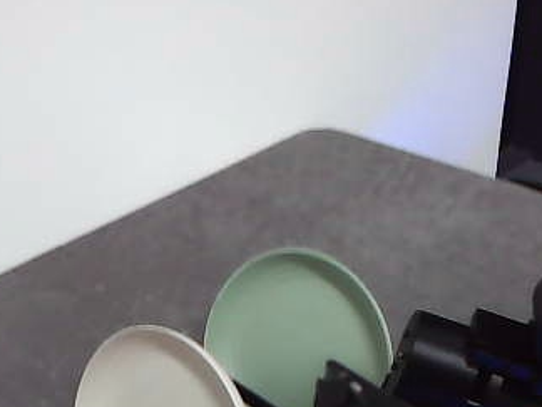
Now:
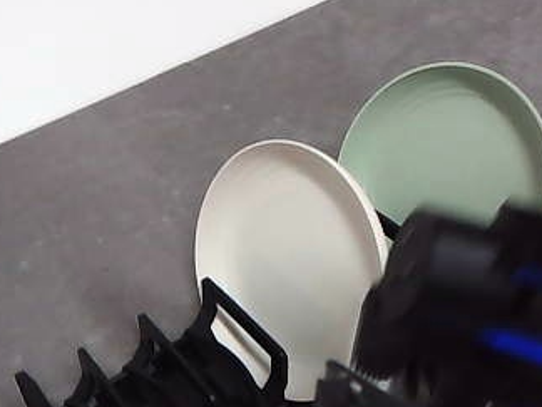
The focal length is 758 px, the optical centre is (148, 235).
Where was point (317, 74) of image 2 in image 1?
[181, 254]
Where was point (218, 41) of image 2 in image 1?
[89, 225]
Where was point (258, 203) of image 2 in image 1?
[131, 386]
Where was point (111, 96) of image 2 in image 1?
out of view
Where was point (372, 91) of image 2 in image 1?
[232, 268]
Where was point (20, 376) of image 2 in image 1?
out of view
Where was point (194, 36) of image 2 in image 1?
[67, 221]
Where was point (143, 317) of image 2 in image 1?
out of view
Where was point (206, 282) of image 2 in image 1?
out of view
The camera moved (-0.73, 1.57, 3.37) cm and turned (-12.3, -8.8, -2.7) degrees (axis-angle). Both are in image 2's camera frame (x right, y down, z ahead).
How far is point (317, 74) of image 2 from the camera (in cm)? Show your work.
Same point in image 1: (181, 254)
Lens distortion: small
With the camera's turn undone = (181, 254) rotated by (12.3, 8.8, 2.7) degrees = (304, 92)
Parallax in y = 92 - 74 = 18 px
Pixels from centre = 92 - 235 = -143 px
Depth = (focal length × move down - pixels from centre × move ahead) / parallax = (758 × 1.57 - (-143) × 3.37) / 18 = (1190.06 - (-481.91)) / 18 = 1671.97 / 18 = 92.9 cm
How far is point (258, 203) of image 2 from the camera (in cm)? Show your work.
Same point in image 1: (131, 386)
Lens distortion: small
With the camera's turn undone = (131, 386) rotated by (12.3, 8.8, 2.7) degrees = (244, 223)
Parallax in y = 223 - 203 = 20 px
Pixels from centre = 223 - 235 = -12 px
Depth = (focal length × move down - pixels from centre × move ahead) / parallax = (758 × 1.57 - (-12) × 3.37) / 20 = (1190.06 - (-40.44)) / 20 = 1230.5 / 20 = 61.5 cm
